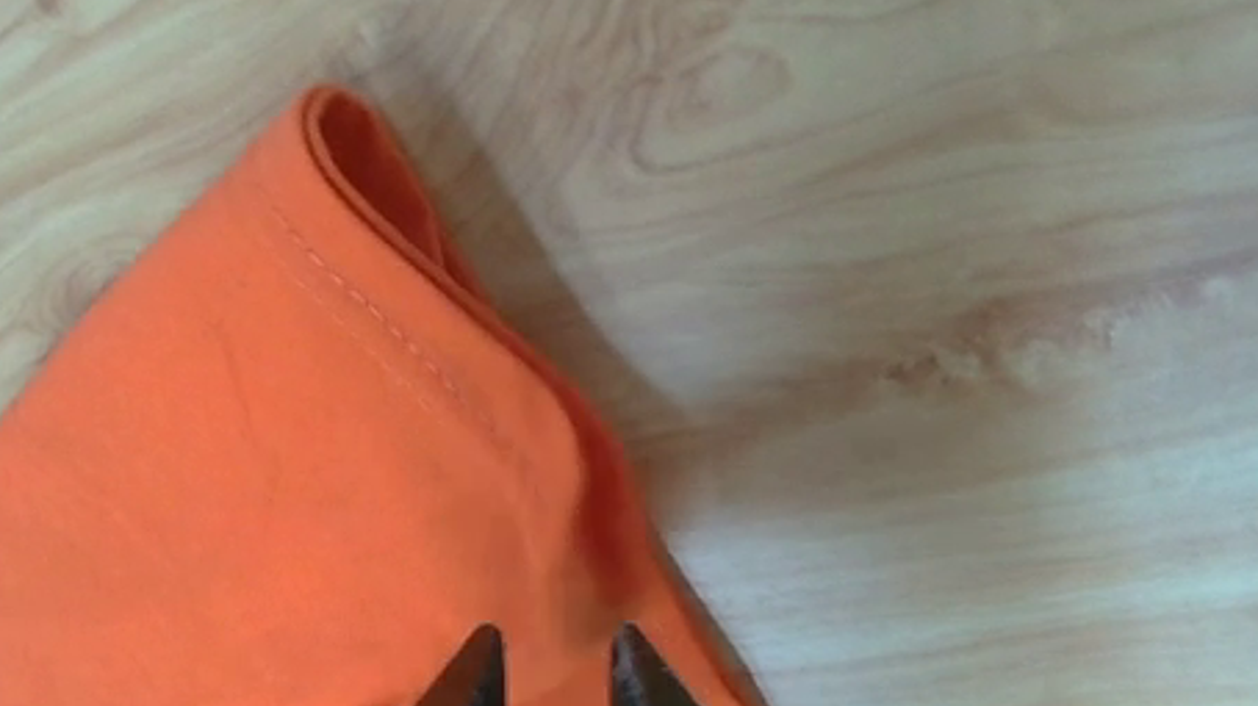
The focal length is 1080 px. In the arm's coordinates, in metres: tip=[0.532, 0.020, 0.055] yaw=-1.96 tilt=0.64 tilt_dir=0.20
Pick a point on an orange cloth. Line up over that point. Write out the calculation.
Orange cloth: pixel (292, 466)
Spot straight below the gripper: (619, 585)
Gap right in the picture ≈ -0.062 m
Gap up in the picture ≈ 0.011 m
Picture right, in the arm's axes = (cos(yaw), sin(yaw)) = (cos(-1.96), sin(-1.96)) = (-0.379, -0.925)
Picture up, in the arm's axes = (-sin(yaw), cos(yaw)) = (0.925, -0.379)
Move = gap right × picture right + gap up × picture up = -0.062 × (-0.379, -0.925) + 0.011 × (0.925, -0.379) = (0.034, 0.053) m
Goal = tip + move = (0.532, 0.020) + (0.034, 0.053) = (0.566, 0.073) m
Length of the move = √(0.034² + 0.053²) = 0.063 m
Lined up to begin with (within 0.02 m)? 0.063 ≥ 0.02, so no
